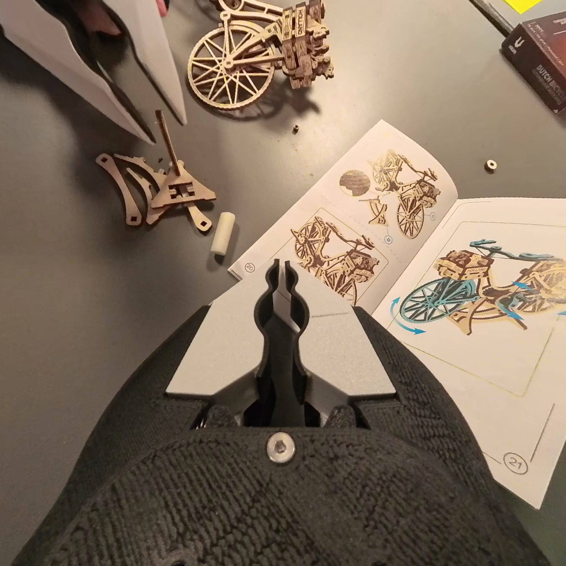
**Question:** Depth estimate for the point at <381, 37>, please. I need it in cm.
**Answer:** 22.8 centimeters

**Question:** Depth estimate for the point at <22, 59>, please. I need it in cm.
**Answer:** 17.0 centimeters

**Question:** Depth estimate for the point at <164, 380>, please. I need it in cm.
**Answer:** 6.8 centimeters

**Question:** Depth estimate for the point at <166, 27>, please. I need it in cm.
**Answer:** 19.5 centimeters

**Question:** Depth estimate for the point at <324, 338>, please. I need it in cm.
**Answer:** 8.2 centimeters

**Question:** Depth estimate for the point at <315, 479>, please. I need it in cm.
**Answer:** 4.5 centimeters

